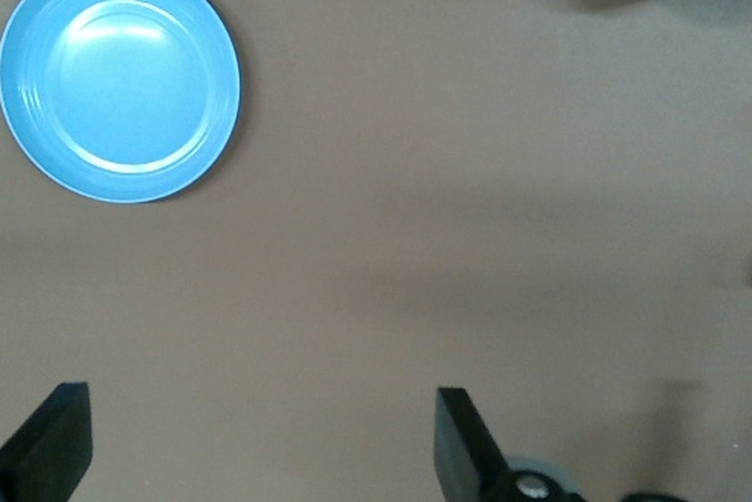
Report the distance the blue plate located at 117,79 lies ahead of the fingertips along the gripper's heading. Answer in cm.
35.1 cm

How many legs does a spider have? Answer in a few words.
Eight legs.

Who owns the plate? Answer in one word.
Unknown

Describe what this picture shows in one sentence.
A round blue plate sits on a plain brownish-grey surface, with two dark gripper fingers reaching in from the bottom edge.

State the up/down offset of the blue plate located at 117,79 from the gripper's pointing line in the gripper's own frame. Answer in cm.
Up by 11.2 cm

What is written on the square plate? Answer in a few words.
The plate is round, with no visible writing.

